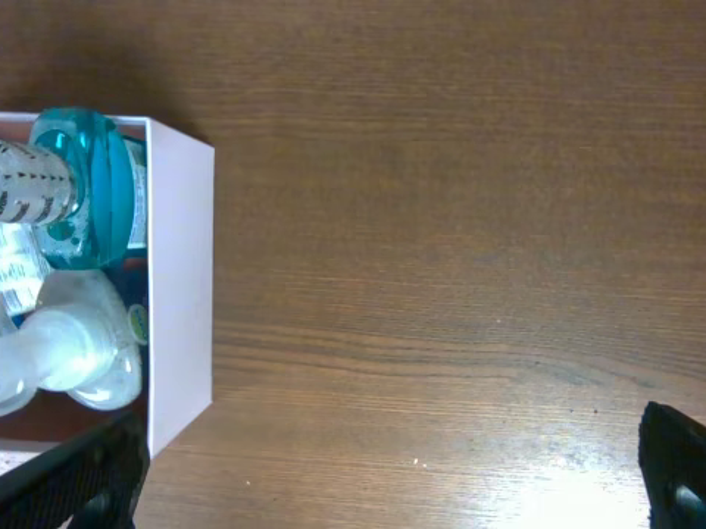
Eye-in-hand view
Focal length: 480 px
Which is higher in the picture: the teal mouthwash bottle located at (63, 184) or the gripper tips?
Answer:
the teal mouthwash bottle located at (63, 184)
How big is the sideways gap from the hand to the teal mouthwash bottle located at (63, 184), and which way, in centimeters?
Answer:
left: 13.5 centimeters
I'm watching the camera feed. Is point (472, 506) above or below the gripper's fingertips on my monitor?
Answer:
below
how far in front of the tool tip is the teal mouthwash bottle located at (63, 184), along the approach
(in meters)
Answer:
0.127 meters
